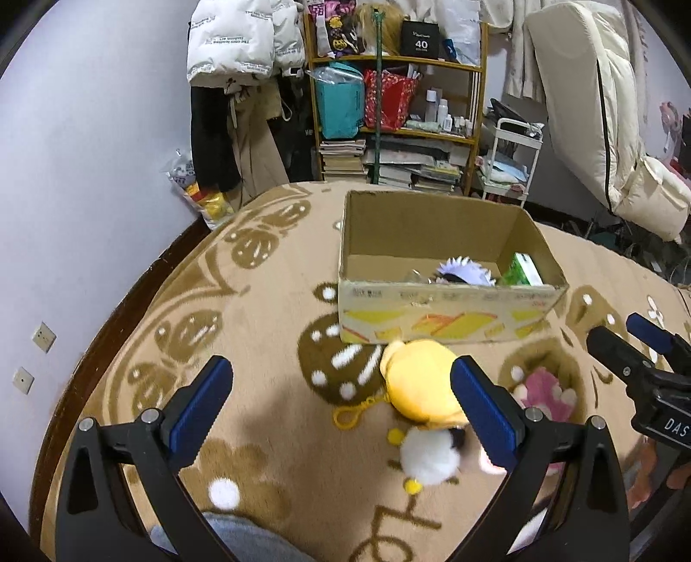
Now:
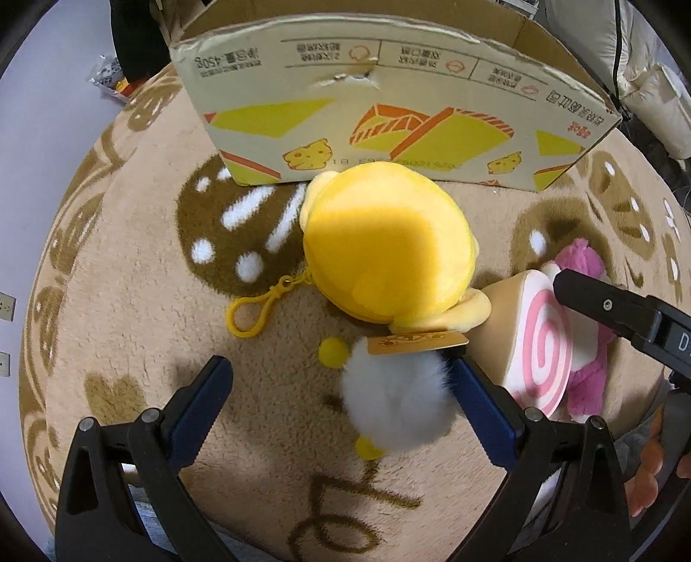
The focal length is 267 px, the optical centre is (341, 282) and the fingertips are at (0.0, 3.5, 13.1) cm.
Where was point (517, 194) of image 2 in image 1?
[505, 344]
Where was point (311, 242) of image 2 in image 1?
[390, 381]
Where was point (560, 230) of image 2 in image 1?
[534, 362]
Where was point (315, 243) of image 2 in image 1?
[392, 382]
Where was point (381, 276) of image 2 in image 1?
[424, 398]
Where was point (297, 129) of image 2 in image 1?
[386, 321]
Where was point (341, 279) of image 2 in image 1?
[403, 399]
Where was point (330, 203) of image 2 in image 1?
[399, 362]
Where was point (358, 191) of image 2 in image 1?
[414, 357]
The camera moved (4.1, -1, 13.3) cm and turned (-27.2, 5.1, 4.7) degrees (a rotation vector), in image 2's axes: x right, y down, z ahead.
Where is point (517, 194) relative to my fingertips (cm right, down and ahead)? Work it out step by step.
Match in image 1: (505, 344)
Lens distortion: significant, but it mostly cancels in the depth
Without the rotation = (505, 344) rotated by (27.2, -5.1, -4.7) degrees = (475, 202)
Shift in x = 475 - 517 = -42 px
Pixels from centre = 475 - 341 = 134 px
Depth = (focal length * move right - pixels from centre * move ahead) / shift = (267 * 4.1 - 134 * 13.3) / (-42) = (1094.7 - 1782.2) / (-42) = -687.5 / (-42) = 16.4 cm
Right of the camera: about 13.5 cm
Down from the camera: about -6.7 cm
From the fingertips = (right, down, depth) - fingertips = (13.5, -6.7, 16.4) - (0.0, 3.5, 13.1) = (13.5, -10.2, 3.3) cm
If I closed now, would that point be between the fingertips? no
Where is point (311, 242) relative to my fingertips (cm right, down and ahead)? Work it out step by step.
Match in image 1: (390, 381)
Lens distortion: too large to triangulate
Depth: about 12.6 cm
Right of the camera = (x - centre x) * depth / focal length = (311 - 341) * 12.6 / 267 = -1.4 cm
Down from the camera = (y - centre y) * depth / focal length = (242 - 282) * 12.6 / 267 = -1.9 cm
From the fingertips = (right, down, depth) - fingertips = (-1.4, -1.9, 12.6) - (0.0, 3.5, 13.1) = (-1.4, -5.4, -0.5) cm
If I closed now, would that point be between the fingertips? no
